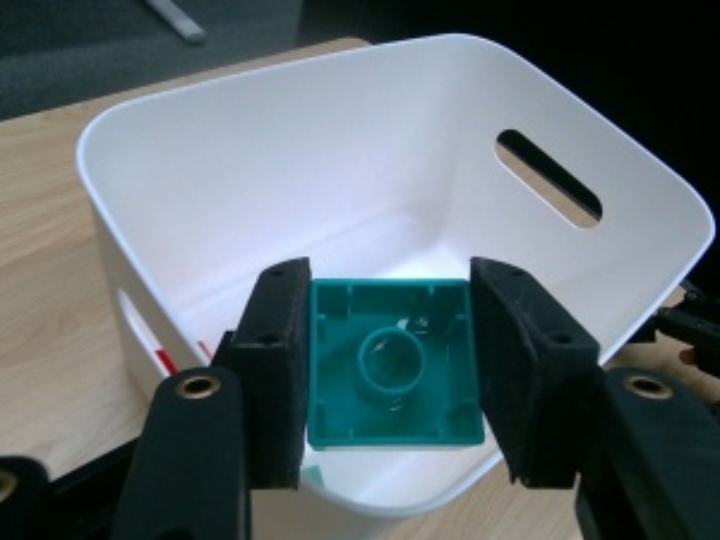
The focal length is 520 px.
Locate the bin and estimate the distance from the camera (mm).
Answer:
(190, 140), 227 mm

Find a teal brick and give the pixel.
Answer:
(394,366)

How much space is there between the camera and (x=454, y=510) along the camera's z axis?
0.942 feet

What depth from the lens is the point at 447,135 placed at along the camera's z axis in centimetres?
35.7

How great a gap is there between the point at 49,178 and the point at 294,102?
19.9cm

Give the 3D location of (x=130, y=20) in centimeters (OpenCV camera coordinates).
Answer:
(-72.2, -78.6, 159.9)

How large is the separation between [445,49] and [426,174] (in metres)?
0.092

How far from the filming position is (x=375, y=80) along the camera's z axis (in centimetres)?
29.0

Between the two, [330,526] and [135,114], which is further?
[135,114]

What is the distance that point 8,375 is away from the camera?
0.260 m

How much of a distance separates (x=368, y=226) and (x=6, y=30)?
1.556 metres

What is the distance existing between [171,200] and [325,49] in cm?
38.7

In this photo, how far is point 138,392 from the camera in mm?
275

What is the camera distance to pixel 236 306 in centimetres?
31.6

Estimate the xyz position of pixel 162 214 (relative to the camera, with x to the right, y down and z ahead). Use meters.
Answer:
(-0.095, -0.026, 0.244)

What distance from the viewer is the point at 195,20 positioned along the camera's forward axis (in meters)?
1.706

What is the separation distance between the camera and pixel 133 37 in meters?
1.549

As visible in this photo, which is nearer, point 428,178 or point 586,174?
point 586,174
